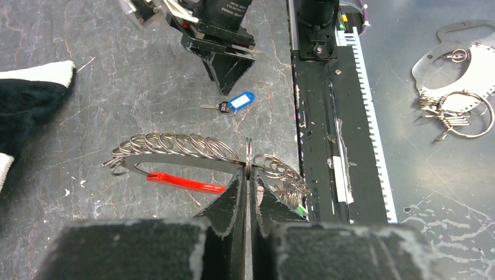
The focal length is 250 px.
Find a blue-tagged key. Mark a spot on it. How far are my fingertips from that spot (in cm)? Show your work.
Where the fingertips would meet: pixel (248, 172), depth ≈ 14.9 cm
Blue-tagged key: pixel (244, 99), depth ≈ 42.9 cm
Ahead = object depth − fingertip depth = 42.9 − 14.9 = 28.0 cm
Right of the fingertips ≈ -0.9 cm
Down from the fingertips ≈ -8.9 cm
Total distance = √(ahead² + right² + down²) = √(28.0² + (-0.9)² + (-8.9)²) = 29.4 cm
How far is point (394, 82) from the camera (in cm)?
44.0
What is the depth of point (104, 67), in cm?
46.2
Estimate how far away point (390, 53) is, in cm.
46.4
